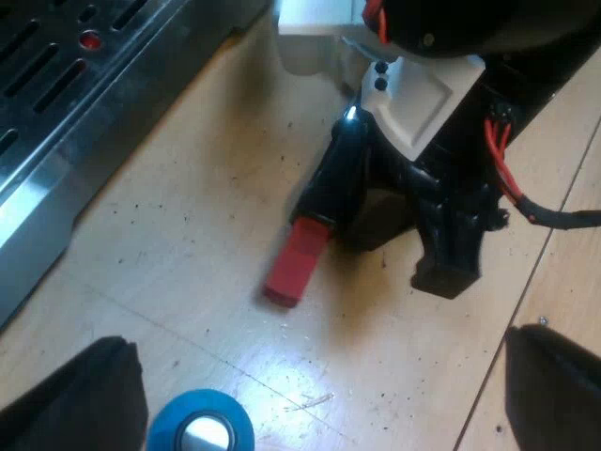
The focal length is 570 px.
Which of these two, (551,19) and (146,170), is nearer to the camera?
(551,19)

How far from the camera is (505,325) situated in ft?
1.101

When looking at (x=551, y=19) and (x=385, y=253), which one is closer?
(x=551, y=19)

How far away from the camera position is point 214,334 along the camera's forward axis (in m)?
0.301

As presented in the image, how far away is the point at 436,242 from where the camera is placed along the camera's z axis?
218 mm

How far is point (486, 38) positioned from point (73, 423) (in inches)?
5.50

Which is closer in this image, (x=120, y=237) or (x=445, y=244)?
(x=445, y=244)

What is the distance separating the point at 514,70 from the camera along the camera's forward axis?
20.1cm

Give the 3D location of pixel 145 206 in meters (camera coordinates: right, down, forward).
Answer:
(-0.091, -0.019, 0.319)

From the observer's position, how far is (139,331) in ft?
0.966

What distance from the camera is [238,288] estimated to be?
1.025 ft

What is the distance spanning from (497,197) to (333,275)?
0.398 feet

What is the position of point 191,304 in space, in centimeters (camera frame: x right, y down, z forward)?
(-6.3, 3.5, 30.4)

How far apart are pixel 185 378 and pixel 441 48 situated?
0.666ft

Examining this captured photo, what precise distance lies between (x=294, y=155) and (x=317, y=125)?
28mm

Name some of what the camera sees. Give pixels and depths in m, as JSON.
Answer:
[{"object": "handle", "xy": [342, 184], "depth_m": 0.309}, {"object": "wooden table", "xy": [189, 254], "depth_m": 0.314}, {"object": "blue tamper", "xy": [202, 432], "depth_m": 0.219}]

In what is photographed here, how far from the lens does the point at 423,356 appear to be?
1.048 ft

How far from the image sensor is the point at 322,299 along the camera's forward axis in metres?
0.320
